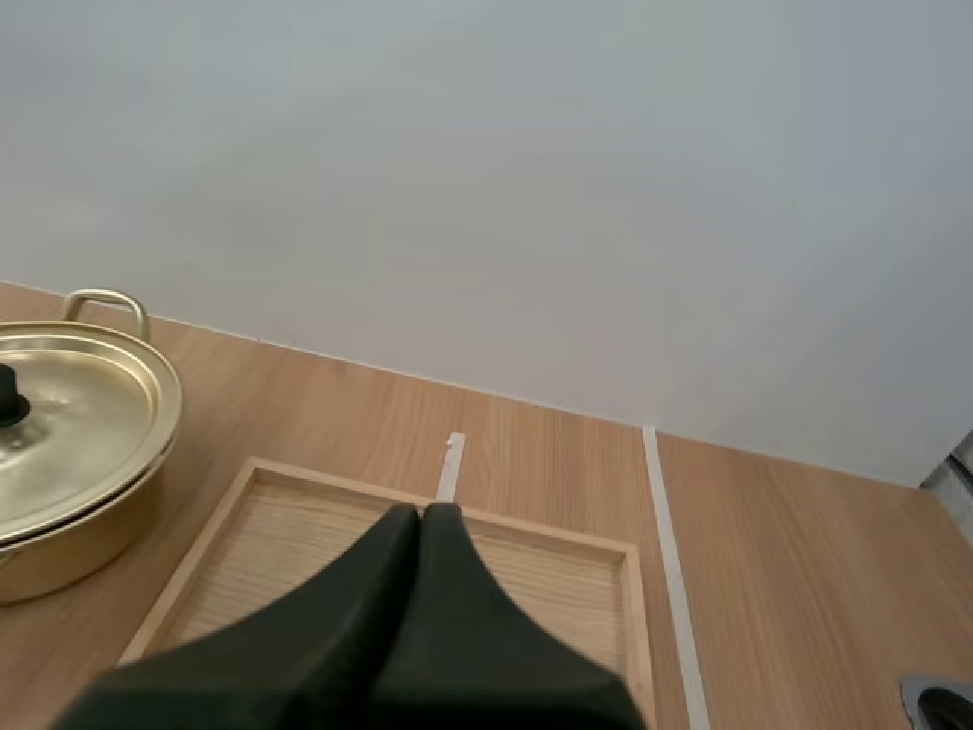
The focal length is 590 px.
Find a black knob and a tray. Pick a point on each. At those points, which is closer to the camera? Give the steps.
Black knob: at (15, 406), depth ≈ 29.9 cm
Tray: at (282, 520), depth ≈ 36.5 cm
Compare the depths: 29.9 < 36.5
Closer to the camera: black knob
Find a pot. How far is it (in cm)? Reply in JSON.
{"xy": [88, 394], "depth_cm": 33.1}
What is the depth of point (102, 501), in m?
0.279
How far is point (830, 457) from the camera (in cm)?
52.0
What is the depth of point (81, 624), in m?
0.302
